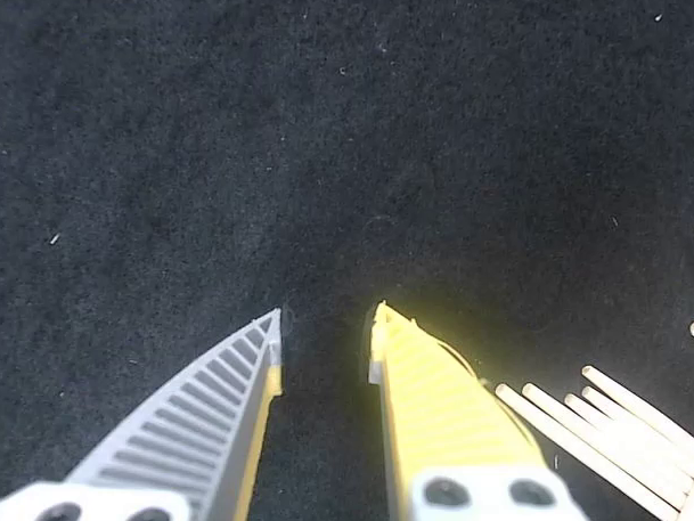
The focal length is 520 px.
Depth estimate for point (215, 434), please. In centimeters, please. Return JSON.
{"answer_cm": 8.8}
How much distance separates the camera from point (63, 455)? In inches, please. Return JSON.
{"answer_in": 5.8}
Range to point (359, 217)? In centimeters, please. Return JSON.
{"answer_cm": 15.3}
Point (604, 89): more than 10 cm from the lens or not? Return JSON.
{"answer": true}
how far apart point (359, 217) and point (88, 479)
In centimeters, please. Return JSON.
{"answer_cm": 9.8}
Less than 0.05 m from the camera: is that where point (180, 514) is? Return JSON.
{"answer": false}
